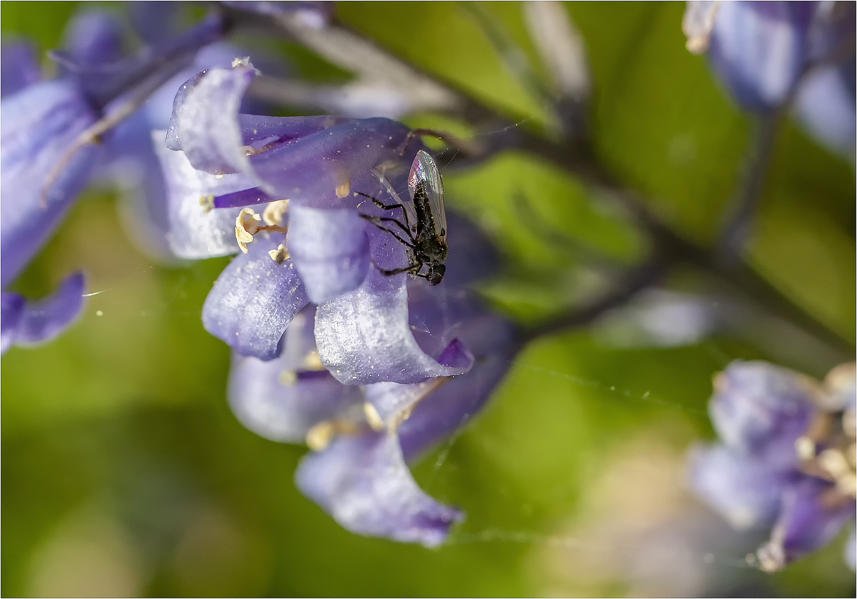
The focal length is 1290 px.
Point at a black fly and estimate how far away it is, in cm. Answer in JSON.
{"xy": [420, 220], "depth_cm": 7.9}
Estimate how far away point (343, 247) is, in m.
0.07
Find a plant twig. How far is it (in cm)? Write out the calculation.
Pixel: (748, 191)
Endpoints: (728, 265), (772, 112)
Span in pixels = sqrt((772 - 728)^2 + (265 - 112)^2) = 159 px
Real span: about 1.3 cm
Distance = focal length * real span / span in pixels = 1290 * 1.3 / 159 = 10.5 cm
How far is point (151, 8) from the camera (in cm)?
11.3
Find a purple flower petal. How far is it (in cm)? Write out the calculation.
Pixel: (289, 146)
Endpoints: (174, 115), (411, 156)
Span in pixels = sqrt((411 - 174)^2 + (156 - 115)^2) = 241 px
Real span: about 1.3 cm
Distance = focal length * real span / span in pixels = 1290 * 1.3 / 241 = 7.0 cm
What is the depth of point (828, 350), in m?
0.11
